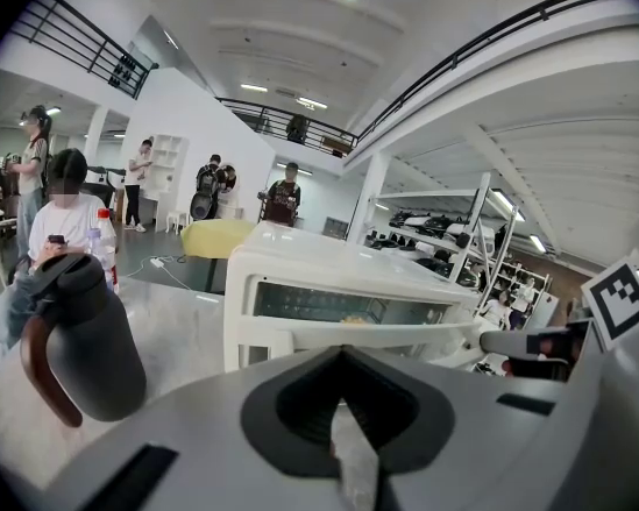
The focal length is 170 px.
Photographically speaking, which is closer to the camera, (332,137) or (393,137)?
(393,137)

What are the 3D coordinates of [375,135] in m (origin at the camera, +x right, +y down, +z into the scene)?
(0.948, -2.152, 2.670)

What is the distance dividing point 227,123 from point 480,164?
454.3cm

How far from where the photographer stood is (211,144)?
9.295 ft

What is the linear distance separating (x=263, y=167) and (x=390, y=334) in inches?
151.25

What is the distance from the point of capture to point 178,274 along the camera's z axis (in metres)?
1.81

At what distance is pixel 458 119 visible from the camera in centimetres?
115.8

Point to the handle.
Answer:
(361, 336)

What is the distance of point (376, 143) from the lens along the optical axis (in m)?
2.76

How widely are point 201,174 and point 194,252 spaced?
6.528 feet

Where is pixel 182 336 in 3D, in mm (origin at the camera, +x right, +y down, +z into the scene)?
(-307, 176, 318)

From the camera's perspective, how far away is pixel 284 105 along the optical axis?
4281 mm

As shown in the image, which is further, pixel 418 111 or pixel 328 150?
pixel 328 150

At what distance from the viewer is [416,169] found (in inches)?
131.97

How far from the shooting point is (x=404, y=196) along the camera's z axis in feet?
6.10

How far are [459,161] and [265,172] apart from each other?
356.9 cm

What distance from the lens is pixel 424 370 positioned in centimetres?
6.4

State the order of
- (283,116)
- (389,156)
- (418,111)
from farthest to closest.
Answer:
(283,116) → (389,156) → (418,111)
